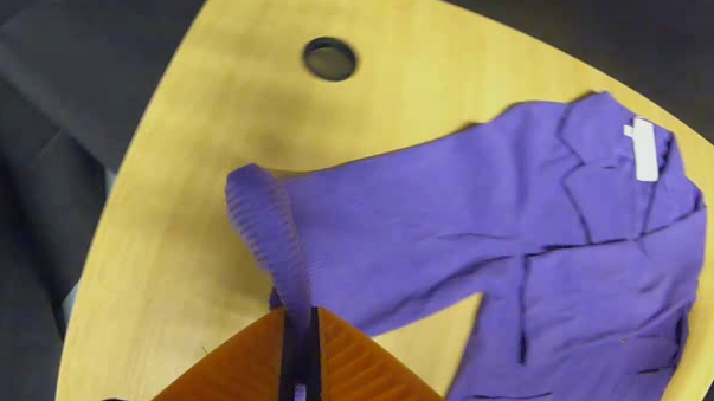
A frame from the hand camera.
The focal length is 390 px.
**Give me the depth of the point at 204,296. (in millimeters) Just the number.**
271

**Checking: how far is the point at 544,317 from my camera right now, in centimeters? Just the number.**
32.7

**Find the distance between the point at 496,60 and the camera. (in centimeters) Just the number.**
40.5

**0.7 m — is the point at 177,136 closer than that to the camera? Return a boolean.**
true

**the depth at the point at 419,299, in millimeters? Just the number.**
314

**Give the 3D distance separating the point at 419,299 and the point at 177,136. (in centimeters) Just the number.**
26.5

